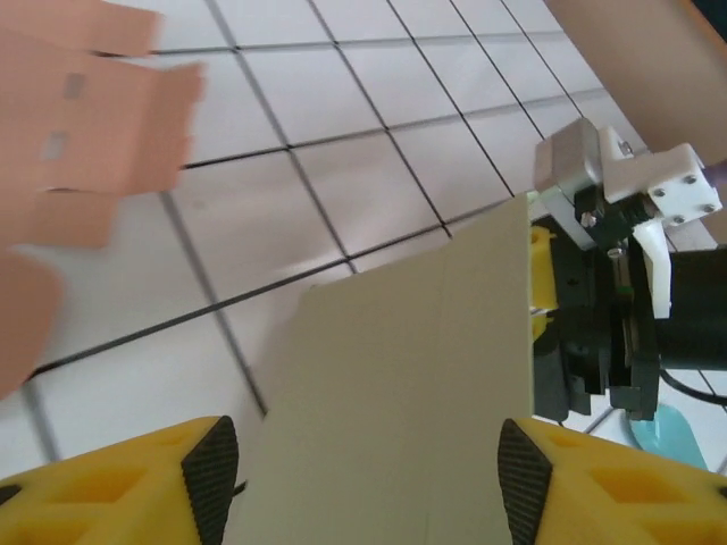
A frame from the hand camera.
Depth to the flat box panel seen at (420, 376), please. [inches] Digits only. 6.9
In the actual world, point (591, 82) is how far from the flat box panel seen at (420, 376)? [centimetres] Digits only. 58.8
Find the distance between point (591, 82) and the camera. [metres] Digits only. 0.596
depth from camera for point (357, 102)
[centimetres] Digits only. 39.7
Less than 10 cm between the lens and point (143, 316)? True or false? false
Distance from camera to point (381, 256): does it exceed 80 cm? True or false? false
